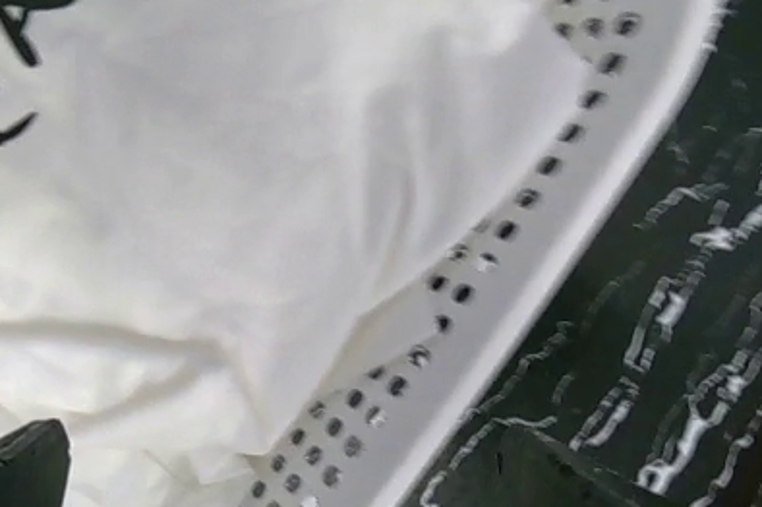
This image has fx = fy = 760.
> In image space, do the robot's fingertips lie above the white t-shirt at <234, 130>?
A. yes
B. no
B. no
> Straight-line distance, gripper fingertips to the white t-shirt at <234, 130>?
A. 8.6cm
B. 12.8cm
B. 12.8cm
